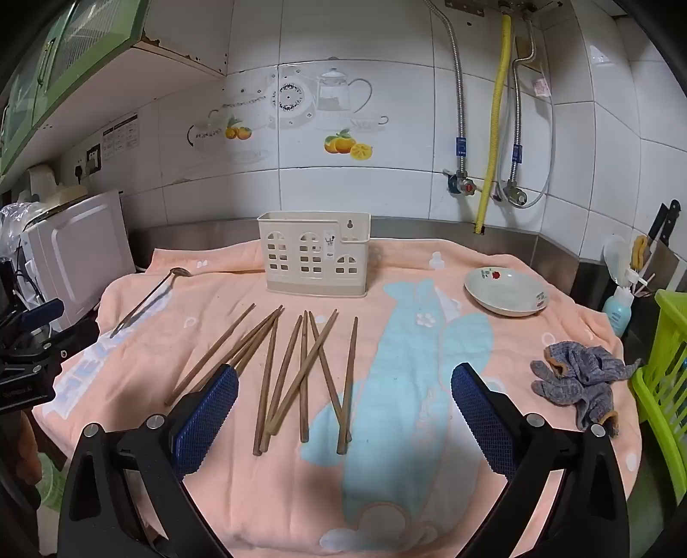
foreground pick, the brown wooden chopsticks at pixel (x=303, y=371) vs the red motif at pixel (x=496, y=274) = the brown wooden chopsticks
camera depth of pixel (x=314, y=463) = 20.9 centimeters
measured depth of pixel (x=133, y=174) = 50.3 centimeters
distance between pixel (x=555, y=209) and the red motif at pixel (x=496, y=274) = 24.7 centimeters
